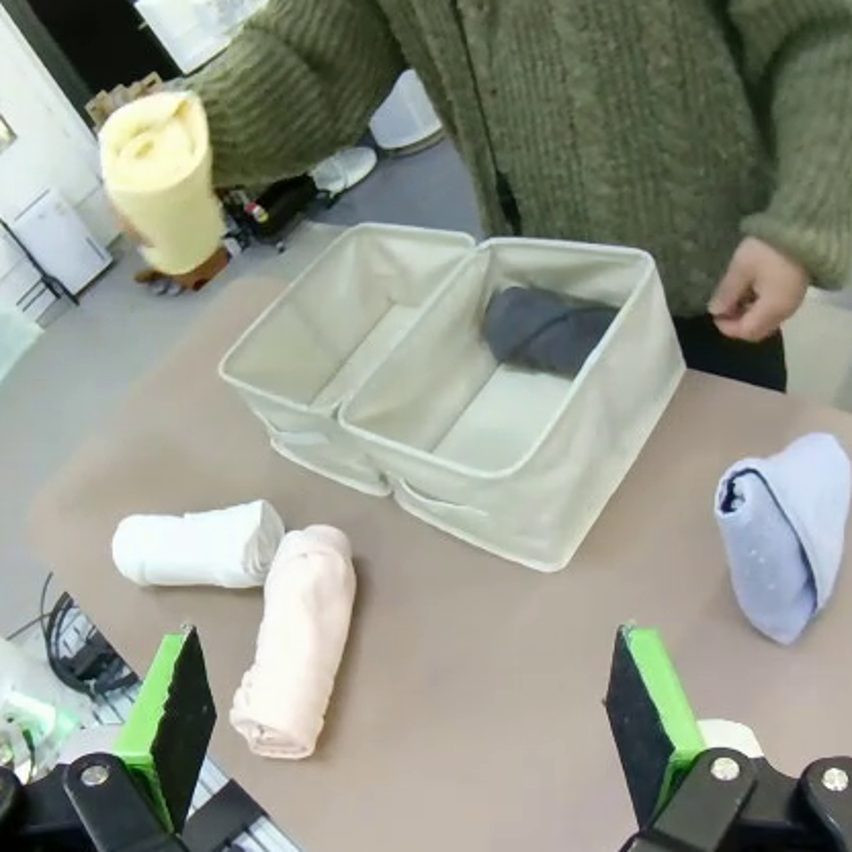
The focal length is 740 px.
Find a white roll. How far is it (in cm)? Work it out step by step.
Position in the image: (224, 549)
Edge pixels: (198, 513), (198, 584)
Size in pixels = 584 − 513 = 71 px
Physical size ≈ 7.9 cm
Depth = focal length × physical size / size in pixels = 740 × 7.9 / 71 = 82.3 cm
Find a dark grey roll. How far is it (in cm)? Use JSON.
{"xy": [543, 330], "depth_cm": 75.3}
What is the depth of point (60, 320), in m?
3.95
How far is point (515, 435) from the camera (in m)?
0.78
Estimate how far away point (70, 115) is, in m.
3.88
